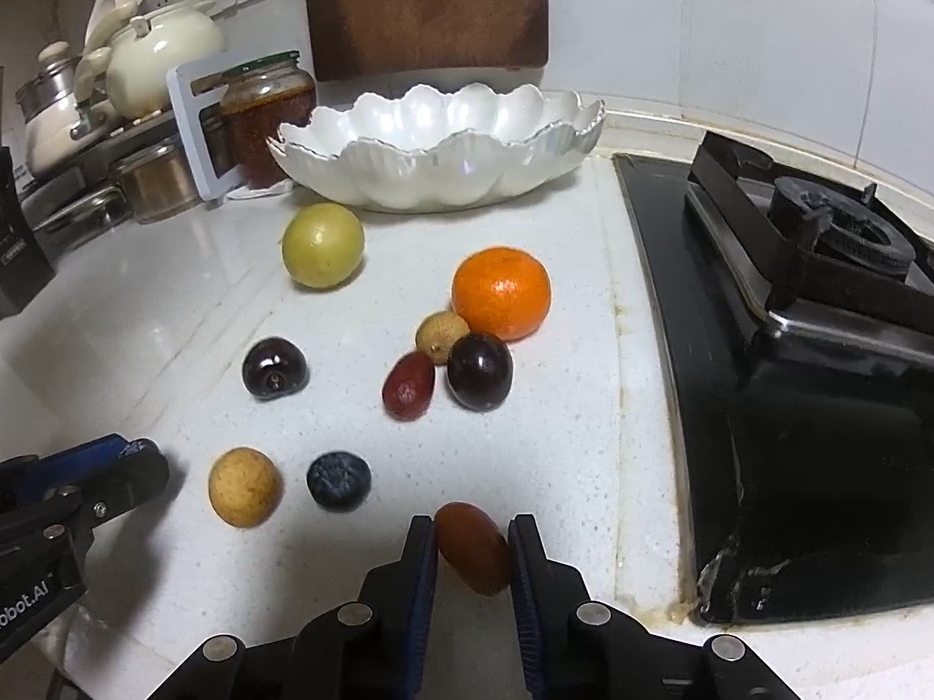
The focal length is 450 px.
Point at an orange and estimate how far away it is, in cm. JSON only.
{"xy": [499, 285], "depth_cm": 18.3}
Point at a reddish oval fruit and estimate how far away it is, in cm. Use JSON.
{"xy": [406, 394], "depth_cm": 16.8}
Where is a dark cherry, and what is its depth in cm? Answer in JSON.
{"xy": [276, 364], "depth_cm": 17.7}
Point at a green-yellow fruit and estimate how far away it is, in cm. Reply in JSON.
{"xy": [325, 235], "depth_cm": 21.9}
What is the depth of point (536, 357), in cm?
19.5
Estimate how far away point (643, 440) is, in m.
0.162
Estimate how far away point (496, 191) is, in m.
0.285
